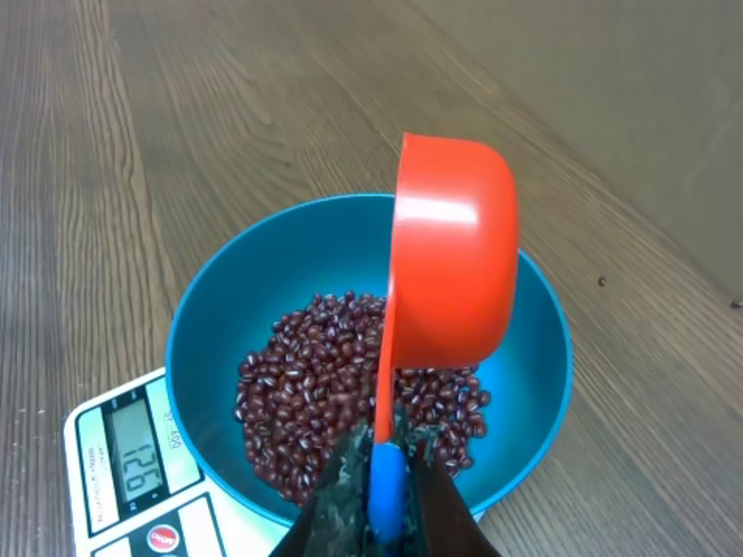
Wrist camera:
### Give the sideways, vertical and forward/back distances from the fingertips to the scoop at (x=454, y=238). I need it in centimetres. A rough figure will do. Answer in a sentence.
Go 1 cm right, 3 cm up and 3 cm forward.

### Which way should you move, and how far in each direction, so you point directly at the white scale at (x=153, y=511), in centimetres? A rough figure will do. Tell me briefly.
12 cm left and 13 cm down.

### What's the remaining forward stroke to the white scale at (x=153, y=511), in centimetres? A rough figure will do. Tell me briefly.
Estimated 10 cm.

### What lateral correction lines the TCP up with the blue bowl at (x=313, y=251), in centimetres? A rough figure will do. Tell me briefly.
Maybe 5 cm left.

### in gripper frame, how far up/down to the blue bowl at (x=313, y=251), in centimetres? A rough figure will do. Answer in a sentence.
The TCP, moving up or down in the gripper frame to center on the blue bowl at (x=313, y=251), needs to go 3 cm down.

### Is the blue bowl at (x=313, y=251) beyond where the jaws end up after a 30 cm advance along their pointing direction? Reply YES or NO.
NO

